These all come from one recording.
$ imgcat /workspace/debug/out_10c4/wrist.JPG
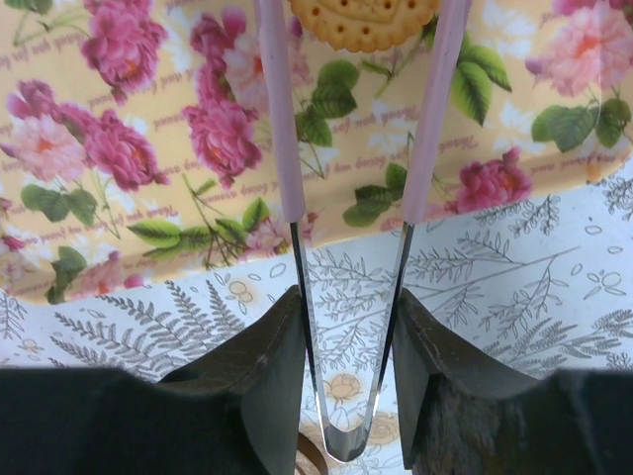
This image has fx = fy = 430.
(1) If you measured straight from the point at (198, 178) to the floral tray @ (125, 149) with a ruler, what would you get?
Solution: About 3.2 centimeters
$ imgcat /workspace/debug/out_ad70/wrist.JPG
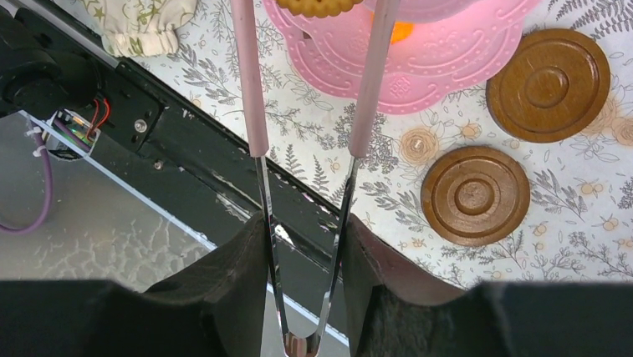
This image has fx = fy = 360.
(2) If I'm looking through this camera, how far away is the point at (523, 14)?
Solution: About 24.4 centimeters
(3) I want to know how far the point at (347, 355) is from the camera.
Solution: About 45.1 centimeters
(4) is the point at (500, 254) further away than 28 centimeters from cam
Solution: Yes
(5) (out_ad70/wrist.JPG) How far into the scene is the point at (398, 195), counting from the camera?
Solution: About 40.4 centimeters
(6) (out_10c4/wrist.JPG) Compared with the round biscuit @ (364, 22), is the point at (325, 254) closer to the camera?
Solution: No
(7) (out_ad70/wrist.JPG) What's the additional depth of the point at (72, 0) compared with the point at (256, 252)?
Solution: About 28.9 centimeters
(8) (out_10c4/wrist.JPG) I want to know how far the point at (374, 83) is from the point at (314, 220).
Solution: About 6.2 centimeters
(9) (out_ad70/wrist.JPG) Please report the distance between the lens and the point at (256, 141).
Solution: About 12.4 centimeters
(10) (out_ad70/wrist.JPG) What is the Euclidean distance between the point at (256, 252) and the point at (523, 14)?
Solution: About 24.6 centimeters
